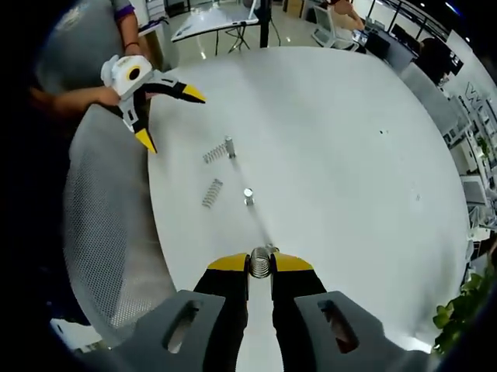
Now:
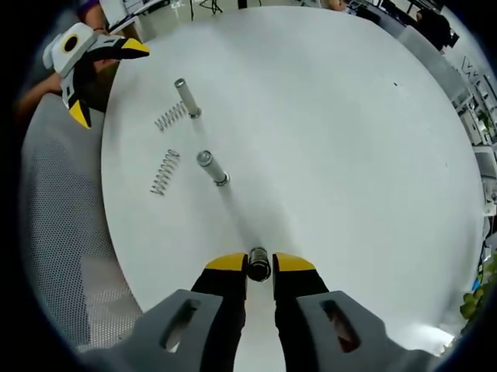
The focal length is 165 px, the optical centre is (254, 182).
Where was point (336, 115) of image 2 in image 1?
[327, 166]
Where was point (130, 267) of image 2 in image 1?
[173, 257]
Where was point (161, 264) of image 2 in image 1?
[203, 255]
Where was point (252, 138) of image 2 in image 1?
[271, 179]
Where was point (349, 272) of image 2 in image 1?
[324, 268]
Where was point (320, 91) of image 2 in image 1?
[319, 146]
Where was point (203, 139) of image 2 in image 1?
[240, 176]
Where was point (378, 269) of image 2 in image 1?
[346, 270]
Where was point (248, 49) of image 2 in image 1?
[271, 102]
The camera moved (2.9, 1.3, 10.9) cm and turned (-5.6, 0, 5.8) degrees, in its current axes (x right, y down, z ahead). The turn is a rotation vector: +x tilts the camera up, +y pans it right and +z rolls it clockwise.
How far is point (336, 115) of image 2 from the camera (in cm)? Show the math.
Same point in image 1: (327, 166)
Lens distortion: too large to triangulate
Estimated depth ≈ 18.5 cm
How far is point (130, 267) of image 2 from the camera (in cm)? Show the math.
Same point in image 1: (173, 257)
Lens distortion: too large to triangulate
Estimated depth ≈ 14.0 cm
